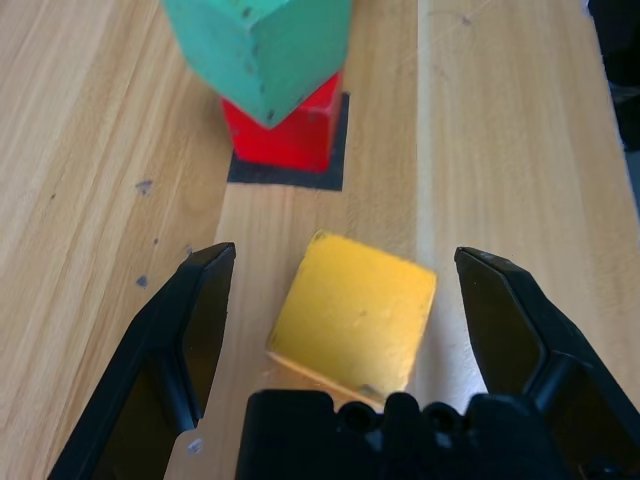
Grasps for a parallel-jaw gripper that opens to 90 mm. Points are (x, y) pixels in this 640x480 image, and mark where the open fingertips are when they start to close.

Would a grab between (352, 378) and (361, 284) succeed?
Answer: No

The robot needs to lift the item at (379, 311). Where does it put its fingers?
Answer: [[267, 299], [435, 366]]

